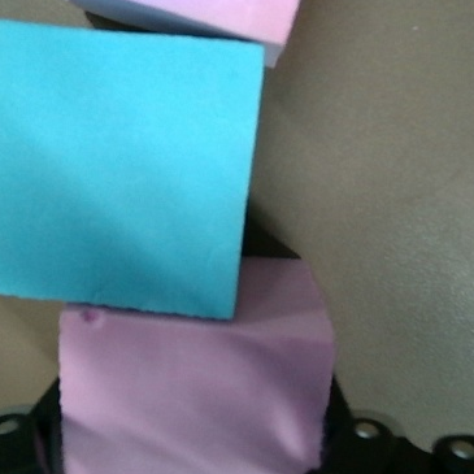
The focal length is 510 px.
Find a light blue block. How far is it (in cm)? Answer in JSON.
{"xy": [117, 146], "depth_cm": 10.7}
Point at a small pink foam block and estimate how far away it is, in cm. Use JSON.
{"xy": [190, 412], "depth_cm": 11.7}
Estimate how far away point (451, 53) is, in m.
0.157
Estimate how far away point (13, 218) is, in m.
0.111
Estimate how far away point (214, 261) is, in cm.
11.2
